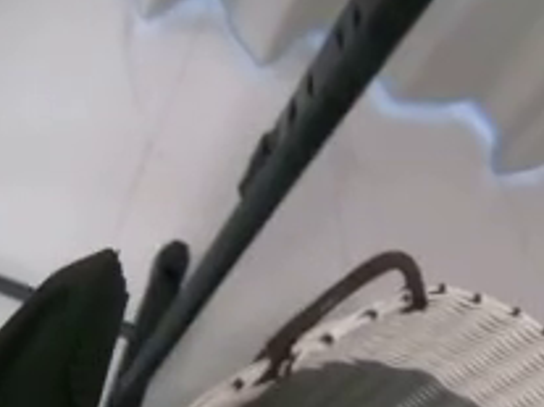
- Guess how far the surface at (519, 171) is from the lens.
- Approximately 1355 mm.
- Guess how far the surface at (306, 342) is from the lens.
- Approximately 566 mm.
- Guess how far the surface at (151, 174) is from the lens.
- Approximately 1129 mm.
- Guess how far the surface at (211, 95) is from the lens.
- Approximately 1224 mm.
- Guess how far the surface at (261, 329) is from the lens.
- Approximately 1081 mm.
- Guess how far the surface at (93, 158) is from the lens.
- Approximately 1111 mm.
